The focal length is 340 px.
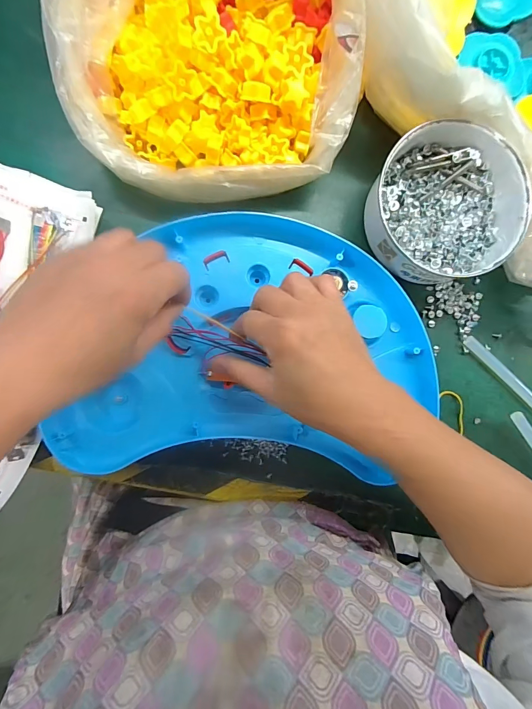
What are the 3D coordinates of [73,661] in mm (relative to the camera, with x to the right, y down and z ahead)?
(-103, 164, 183)

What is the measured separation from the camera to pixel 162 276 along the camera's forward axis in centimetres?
20.6

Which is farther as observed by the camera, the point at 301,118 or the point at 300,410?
the point at 301,118

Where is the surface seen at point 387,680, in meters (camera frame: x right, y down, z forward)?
(0.061, 0.163, 0.171)

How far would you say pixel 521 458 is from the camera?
36.9cm

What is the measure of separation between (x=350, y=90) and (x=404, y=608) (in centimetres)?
37.4

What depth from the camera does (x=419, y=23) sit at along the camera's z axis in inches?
9.54

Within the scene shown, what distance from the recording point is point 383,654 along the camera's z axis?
17.9cm

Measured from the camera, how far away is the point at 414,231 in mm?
346

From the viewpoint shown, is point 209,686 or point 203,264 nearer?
point 209,686

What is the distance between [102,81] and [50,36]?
3.9cm

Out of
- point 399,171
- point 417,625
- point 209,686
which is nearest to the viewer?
point 209,686

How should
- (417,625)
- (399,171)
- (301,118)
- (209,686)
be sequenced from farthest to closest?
(399,171) → (301,118) → (417,625) → (209,686)

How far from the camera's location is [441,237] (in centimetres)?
34.9

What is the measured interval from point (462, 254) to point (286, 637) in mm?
353

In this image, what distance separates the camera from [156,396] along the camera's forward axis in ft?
1.009

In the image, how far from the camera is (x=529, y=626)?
0.716 ft

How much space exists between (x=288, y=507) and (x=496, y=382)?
256 millimetres

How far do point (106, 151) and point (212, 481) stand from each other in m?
0.311

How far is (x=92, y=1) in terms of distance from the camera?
0.270 meters

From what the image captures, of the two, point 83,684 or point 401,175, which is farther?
point 401,175

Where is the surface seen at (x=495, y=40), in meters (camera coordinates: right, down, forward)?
(0.230, -0.314, 0.343)

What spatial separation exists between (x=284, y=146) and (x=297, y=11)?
108 millimetres
